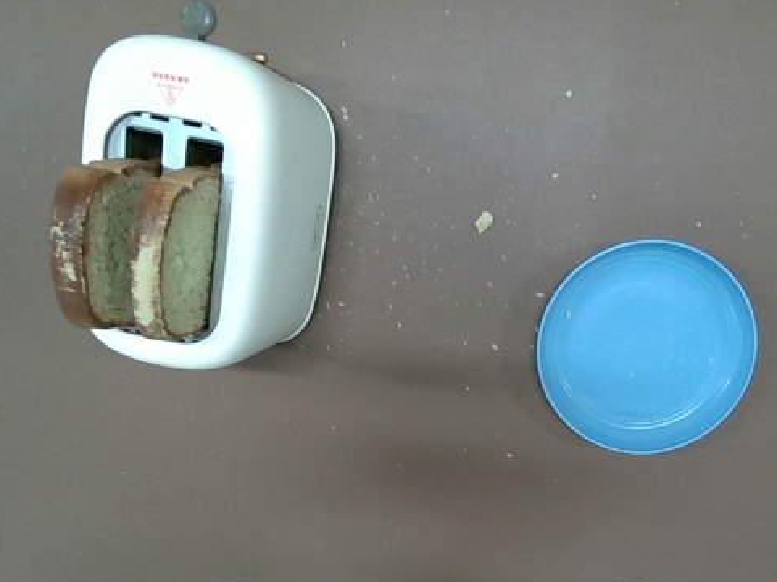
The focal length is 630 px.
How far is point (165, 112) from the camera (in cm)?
40.6
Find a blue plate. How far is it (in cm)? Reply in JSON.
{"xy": [647, 340], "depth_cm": 58.4}
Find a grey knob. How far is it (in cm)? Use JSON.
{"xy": [199, 18], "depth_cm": 40.9}
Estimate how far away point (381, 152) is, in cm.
56.0
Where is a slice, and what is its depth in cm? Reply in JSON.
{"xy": [176, 216], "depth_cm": 36.6}
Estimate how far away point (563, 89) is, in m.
0.541
